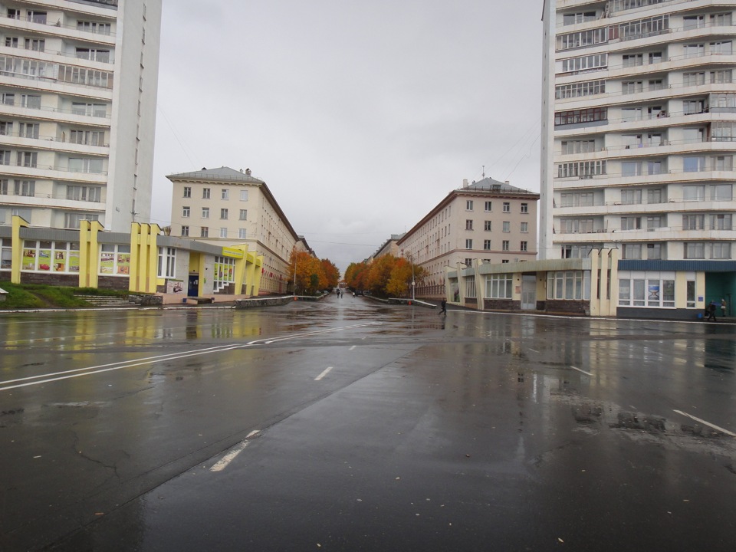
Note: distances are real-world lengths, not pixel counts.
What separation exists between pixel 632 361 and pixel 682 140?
41.1 metres

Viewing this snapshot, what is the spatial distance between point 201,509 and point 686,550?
3549 mm

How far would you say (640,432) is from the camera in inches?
216

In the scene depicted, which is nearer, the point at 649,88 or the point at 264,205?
the point at 649,88

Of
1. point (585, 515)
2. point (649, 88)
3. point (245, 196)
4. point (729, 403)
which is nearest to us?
point (585, 515)

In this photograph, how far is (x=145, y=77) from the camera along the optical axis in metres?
49.5

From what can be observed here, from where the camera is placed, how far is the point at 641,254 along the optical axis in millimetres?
43375

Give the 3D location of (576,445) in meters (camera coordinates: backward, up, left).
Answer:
(-4.93, -1.98, -2.45)

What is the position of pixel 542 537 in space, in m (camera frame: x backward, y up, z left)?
(-3.05, -1.90, -1.27)

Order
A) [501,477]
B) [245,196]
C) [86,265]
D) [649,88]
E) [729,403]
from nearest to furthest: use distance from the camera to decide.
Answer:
[501,477] < [729,403] < [86,265] < [649,88] < [245,196]

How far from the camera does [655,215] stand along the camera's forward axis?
141 feet

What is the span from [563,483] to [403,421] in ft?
7.32

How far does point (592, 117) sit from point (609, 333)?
109 ft

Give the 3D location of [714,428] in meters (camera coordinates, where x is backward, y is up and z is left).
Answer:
(-5.75, -2.08, -4.73)

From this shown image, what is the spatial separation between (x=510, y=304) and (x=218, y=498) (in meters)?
46.1

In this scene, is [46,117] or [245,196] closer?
[46,117]

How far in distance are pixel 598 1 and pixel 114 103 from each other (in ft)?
170

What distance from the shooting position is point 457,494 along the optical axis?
364 cm

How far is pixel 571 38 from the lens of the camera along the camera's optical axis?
46.1m

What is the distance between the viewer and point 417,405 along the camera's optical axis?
21.3ft

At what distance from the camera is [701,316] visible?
3678 cm

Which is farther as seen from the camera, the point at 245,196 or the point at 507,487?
the point at 245,196

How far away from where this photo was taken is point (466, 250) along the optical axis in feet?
211
